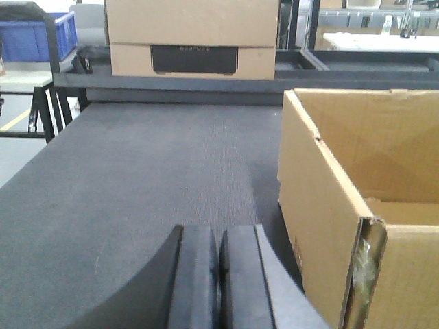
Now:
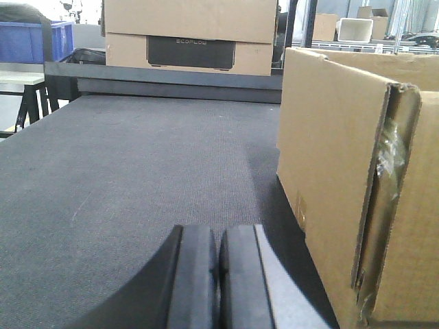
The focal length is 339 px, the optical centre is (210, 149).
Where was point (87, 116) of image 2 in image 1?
[98, 134]
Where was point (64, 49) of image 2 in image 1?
[68, 41]
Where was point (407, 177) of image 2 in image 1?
[377, 289]
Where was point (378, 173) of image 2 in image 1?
[354, 281]
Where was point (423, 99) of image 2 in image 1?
[389, 234]
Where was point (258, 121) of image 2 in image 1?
[262, 131]
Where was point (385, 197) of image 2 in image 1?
[359, 300]
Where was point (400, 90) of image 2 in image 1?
[370, 222]
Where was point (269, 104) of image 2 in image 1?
[273, 107]
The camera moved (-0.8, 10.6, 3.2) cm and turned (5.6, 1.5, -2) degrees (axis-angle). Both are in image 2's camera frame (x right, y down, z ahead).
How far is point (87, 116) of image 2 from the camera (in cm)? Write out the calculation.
In image 1: (98, 134)
Lens distortion: small
Without the rotation = (98, 134) rotated by (-5.6, -1.5, 2) degrees = (88, 163)
Disparity in y = 163 − 116 = 47 px
Pixels from centre = 163 − 149 = 14 px
Depth = (focal length × move down − pixels from centre × move ahead) / disparity = (339 × 10.6 − 14 × 3.2) / 47 = (3593.4 − 44.8) / 47 = 3548.6 / 47 = 75.5 cm
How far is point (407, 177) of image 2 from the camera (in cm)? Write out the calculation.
In image 1: (377, 289)
Lens distortion: small
Without the rotation = (377, 289) rotated by (-5.6, -1.5, 2) degrees = (368, 333)
Disparity in y = 333 − 177 = 156 px
Pixels from centre = 333 − 149 = 184 px
Depth = (focal length × move down − pixels from centre × move ahead) / disparity = (339 × 10.6 − 184 × 3.2) / 156 = (3593.4 − 588.8) / 156 = 3004.6 / 156 = 19.3 cm
